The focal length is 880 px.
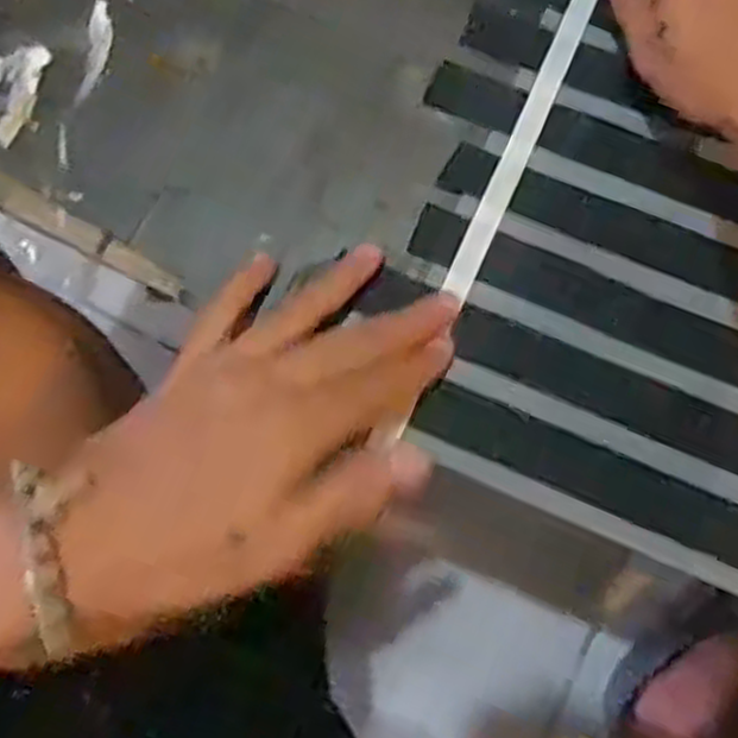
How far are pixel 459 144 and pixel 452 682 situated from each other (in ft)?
1.64

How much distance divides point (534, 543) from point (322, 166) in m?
0.46

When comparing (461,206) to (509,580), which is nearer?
(461,206)

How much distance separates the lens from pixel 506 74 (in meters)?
0.41

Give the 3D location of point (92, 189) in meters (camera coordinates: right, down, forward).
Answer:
(-0.129, -0.087, 0.425)

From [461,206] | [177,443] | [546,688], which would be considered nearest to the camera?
[177,443]

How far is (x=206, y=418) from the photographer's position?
1.158 feet

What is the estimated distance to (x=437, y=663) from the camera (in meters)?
0.76

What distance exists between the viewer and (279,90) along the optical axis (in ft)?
1.40

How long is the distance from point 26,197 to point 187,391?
14.3cm

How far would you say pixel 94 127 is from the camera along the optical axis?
43.0 centimetres

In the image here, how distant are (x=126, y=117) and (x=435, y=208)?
0.514 ft

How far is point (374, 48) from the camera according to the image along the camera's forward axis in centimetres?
42.0

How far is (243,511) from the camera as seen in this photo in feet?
1.09

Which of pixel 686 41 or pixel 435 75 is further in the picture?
pixel 435 75

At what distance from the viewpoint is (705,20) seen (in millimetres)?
353

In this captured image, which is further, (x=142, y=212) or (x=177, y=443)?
(x=142, y=212)

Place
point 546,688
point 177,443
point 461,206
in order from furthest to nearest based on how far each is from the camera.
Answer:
point 546,688, point 461,206, point 177,443

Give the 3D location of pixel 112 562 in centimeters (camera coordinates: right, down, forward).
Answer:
(-8.3, 6.2, 31.9)

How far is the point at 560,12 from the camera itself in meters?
0.42

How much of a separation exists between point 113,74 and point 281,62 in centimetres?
8.1

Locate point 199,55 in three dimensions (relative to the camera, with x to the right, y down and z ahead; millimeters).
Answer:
(-83, -156, 430)

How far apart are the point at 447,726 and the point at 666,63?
0.58 m
